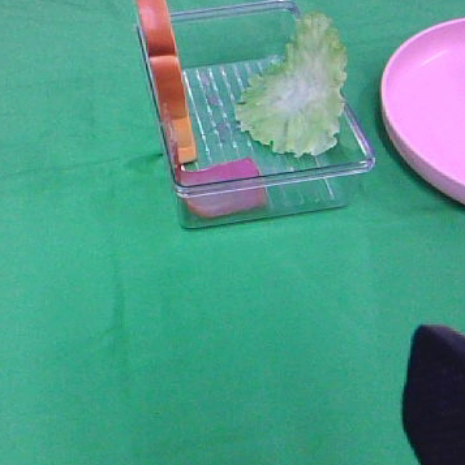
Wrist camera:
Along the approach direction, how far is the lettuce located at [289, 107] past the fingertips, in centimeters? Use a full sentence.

In the pointing direction, the distance still to close between the jaws and the lettuce located at [289, 107] is 39.3 centimeters.

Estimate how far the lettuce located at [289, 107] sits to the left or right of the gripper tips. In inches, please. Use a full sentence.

The arm's lateral step to align the jaws with the lettuce located at [289, 107] is 4.6 inches to the right.

